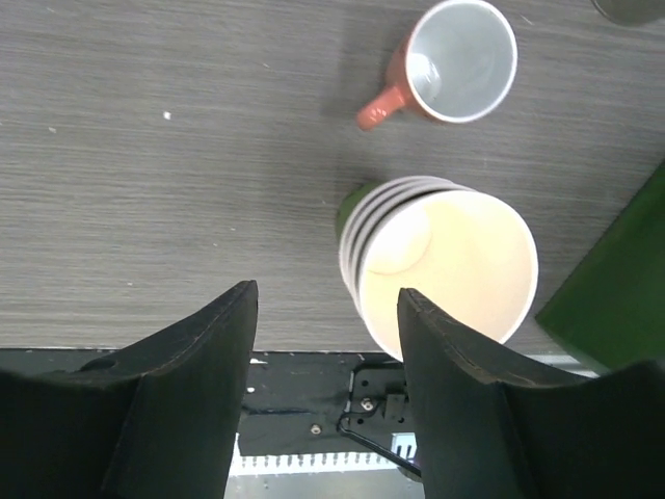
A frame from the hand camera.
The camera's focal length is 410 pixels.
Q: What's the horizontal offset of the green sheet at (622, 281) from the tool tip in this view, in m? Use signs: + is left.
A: -0.24
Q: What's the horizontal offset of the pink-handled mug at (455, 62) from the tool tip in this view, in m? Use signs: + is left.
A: -0.09
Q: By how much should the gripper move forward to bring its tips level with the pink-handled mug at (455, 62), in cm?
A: 20
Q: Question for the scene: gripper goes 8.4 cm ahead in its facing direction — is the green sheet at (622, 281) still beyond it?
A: Yes.
